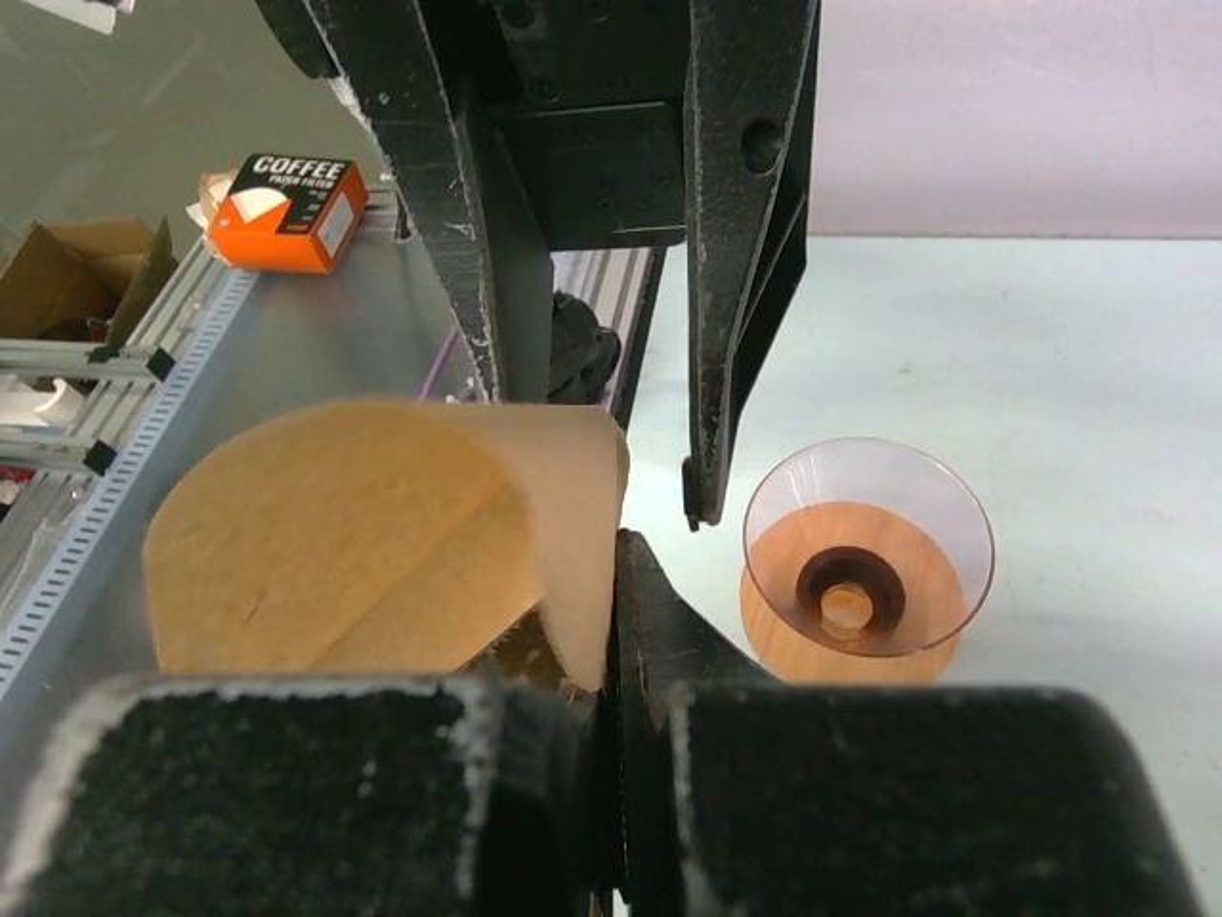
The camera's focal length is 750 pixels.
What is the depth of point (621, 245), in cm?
20.4
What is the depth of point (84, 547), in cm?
70.2
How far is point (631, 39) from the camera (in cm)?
14.7
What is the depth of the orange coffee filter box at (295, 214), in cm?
83.0
